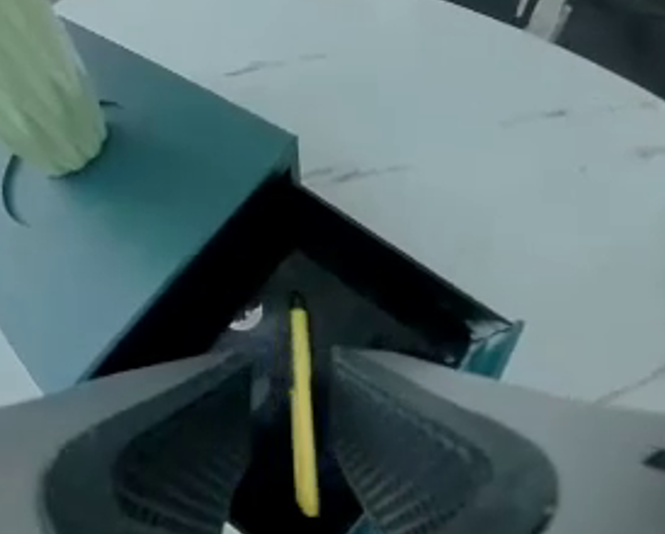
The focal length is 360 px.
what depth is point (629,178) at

~24.0 cm.

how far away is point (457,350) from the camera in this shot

~19.4 cm.

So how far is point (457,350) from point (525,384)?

~4.4 cm.

